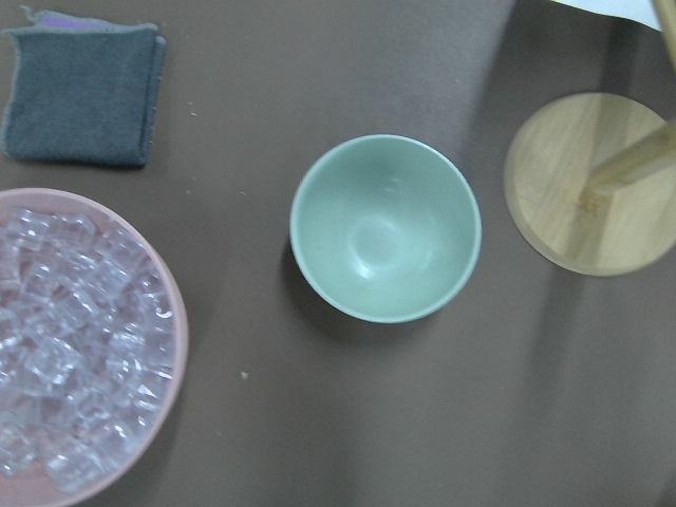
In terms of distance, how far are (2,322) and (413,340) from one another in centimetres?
30.7

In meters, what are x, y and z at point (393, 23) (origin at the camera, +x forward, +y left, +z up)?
(0.425, -0.047, 0.199)

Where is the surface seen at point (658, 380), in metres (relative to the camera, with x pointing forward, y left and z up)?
(0.382, -0.251, -0.101)

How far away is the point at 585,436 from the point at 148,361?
13.00 inches

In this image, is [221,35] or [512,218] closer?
[512,218]

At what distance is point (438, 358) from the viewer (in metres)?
0.39

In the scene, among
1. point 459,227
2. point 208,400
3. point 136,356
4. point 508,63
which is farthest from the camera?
point 508,63

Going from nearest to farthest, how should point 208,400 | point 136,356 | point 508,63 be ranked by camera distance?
1. point 136,356
2. point 208,400
3. point 508,63

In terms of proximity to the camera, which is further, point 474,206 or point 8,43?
point 8,43

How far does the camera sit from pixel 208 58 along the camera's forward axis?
426 mm

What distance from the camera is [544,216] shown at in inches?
15.39

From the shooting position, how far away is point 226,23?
430 mm

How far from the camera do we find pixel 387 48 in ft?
1.39

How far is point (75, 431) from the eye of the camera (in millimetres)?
334

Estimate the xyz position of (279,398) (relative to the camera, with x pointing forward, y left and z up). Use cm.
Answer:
(38.8, 4.8, -11.6)

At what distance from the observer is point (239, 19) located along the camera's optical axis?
430 millimetres

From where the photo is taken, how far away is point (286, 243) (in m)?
0.40

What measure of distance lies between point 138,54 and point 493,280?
13.92 inches

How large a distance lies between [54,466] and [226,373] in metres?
0.13

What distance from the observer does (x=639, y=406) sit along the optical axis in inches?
14.97

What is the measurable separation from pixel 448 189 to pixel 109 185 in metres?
0.28

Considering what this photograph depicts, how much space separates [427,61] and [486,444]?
1.044 ft

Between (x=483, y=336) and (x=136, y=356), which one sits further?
(x=483, y=336)
